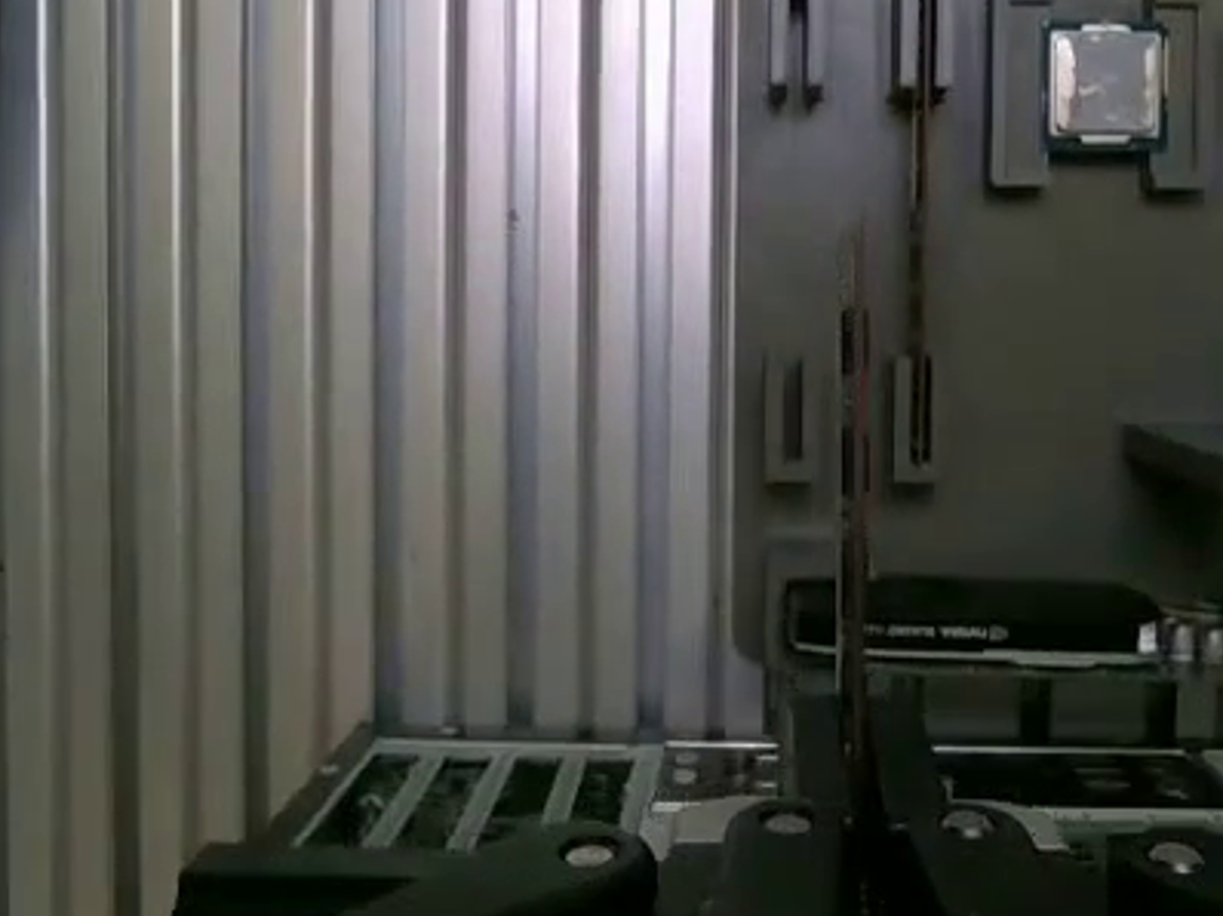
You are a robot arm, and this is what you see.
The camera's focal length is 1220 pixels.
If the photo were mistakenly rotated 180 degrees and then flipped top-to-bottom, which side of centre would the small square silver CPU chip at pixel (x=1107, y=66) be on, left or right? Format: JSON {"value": "left"}
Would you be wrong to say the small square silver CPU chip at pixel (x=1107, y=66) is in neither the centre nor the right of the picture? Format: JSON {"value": "yes"}
